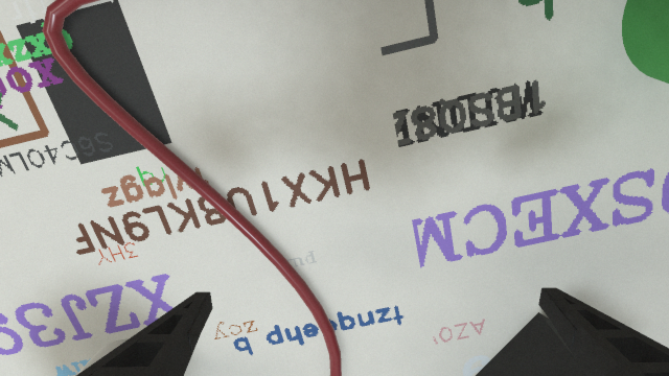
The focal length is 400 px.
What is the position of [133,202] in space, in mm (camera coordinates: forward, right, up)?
(197, -98, -7)

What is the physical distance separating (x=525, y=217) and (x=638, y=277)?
77 millimetres

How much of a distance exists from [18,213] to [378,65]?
0.188m

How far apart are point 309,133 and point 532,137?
0.105m

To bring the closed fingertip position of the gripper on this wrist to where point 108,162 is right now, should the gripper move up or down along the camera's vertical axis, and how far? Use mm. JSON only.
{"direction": "up", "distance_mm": 48}

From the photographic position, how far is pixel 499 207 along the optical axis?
0.202 meters

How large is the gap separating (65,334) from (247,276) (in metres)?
0.109

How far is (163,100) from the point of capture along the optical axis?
181mm

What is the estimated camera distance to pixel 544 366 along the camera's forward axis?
0.203 meters

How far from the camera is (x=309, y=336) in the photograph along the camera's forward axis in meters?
0.227

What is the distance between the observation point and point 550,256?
0.213 meters

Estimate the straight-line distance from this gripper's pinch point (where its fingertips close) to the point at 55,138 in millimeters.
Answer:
162

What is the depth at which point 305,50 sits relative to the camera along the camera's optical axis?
175mm

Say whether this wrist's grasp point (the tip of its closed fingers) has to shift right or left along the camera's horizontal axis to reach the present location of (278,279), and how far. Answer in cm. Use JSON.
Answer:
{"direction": "left", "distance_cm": 4.3}

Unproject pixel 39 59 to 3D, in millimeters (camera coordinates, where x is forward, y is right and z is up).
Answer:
(174, -127, 56)

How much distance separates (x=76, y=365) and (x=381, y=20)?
24.6cm

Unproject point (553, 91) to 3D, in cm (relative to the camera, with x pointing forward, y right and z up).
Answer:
(18.3, 9.9, 4.4)

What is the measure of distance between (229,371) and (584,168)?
0.219 m

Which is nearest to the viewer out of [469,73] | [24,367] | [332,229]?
[469,73]

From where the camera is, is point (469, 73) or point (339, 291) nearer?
point (469, 73)

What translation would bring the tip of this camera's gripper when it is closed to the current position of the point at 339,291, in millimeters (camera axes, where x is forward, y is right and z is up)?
(85, -11, -20)

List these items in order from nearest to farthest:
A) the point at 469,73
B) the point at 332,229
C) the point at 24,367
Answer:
the point at 469,73 < the point at 332,229 < the point at 24,367

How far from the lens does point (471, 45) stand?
0.176m

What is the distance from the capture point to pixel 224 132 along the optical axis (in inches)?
7.34

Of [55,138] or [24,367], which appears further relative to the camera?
[24,367]

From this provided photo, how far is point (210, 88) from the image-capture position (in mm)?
179
